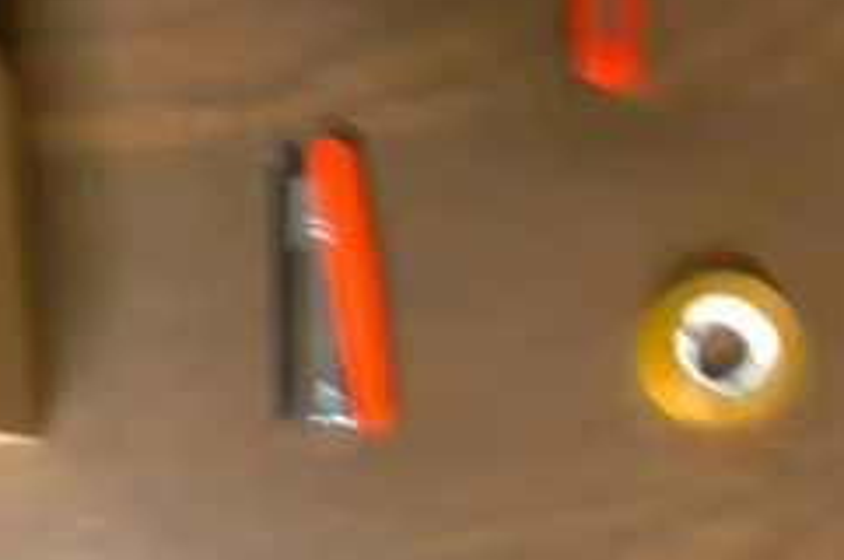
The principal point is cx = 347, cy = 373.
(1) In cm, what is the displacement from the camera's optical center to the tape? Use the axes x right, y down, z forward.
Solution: 13.9, -1.3, 42.3
